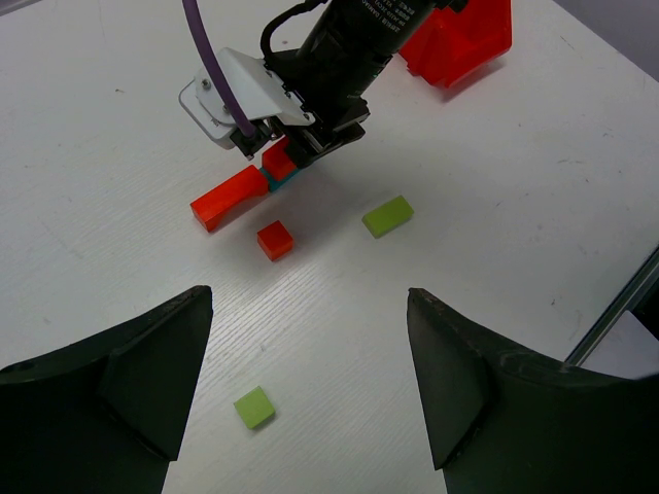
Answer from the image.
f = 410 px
In the actual world, the spot at pixel (476, 59) is how far from the spot at pixel (620, 424)? 52 centimetres
In the actual world, the spot at pixel (151, 366) is how far from the spot at pixel (47, 416)? 4 centimetres
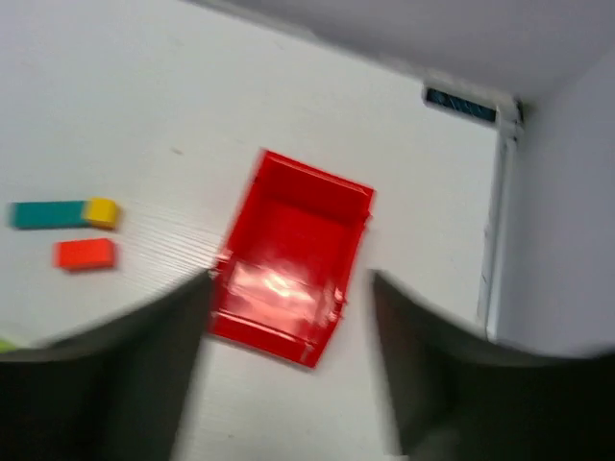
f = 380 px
In the actual world, the spot at pixel (386, 236) is how far from the spot at pixel (34, 111)? 43 centimetres
In the actual world, the spot at pixel (15, 193) is how far from the spot at pixel (169, 366)? 41 centimetres
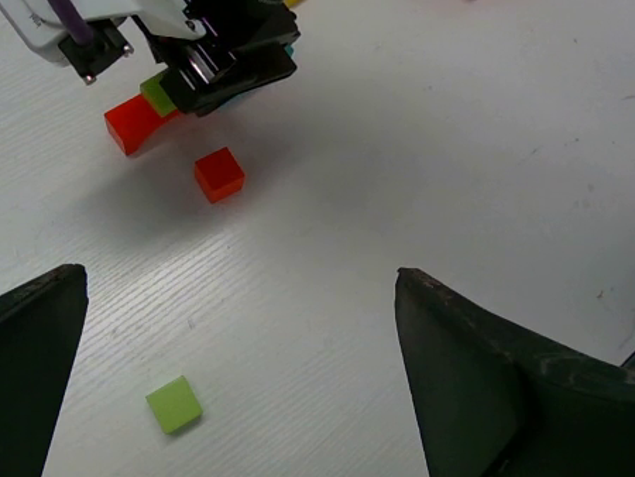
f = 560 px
In the actual world, the spot at pixel (446, 370) is how far from the spot at pixel (33, 350)? 8 centimetres
In the actual world, the spot at pixel (195, 335) is how far from the spot at pixel (577, 275)? 29 centimetres
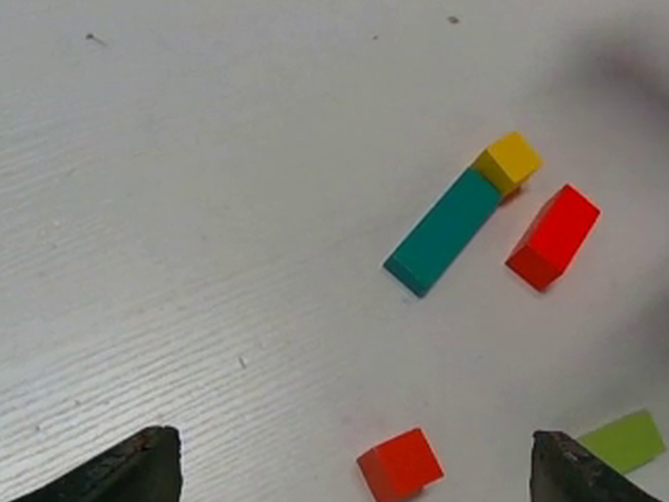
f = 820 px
In the actual world, the spot at pixel (194, 348) is how far from the spot at pixel (620, 380)? 22 centimetres
In the actual world, the spot at pixel (484, 32) is how far from the spot at pixel (226, 130)? 18 centimetres
